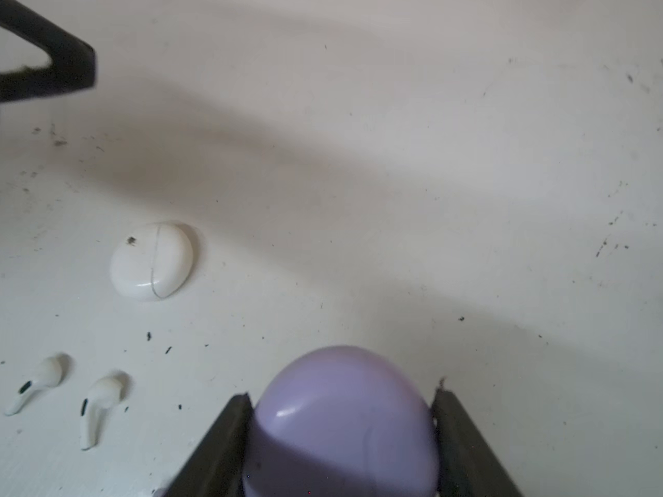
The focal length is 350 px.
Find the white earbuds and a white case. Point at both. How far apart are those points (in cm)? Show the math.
White earbuds: at (39, 382), depth: about 19.4 cm
White case: at (152, 261), depth: about 21.5 cm
Gap in the image plane: about 8.0 cm
Depth gap = 21.5 - 19.4 = 2.1 cm
Total distance = sqrt(gap in the image plane^2 + depth gap^2) = sqrt(8.0^2 + 2.1^2) = 8.3 cm
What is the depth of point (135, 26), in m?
0.378
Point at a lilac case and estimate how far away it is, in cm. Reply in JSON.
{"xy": [342, 442], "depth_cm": 8.1}
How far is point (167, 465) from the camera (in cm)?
18.1
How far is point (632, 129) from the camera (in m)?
0.270
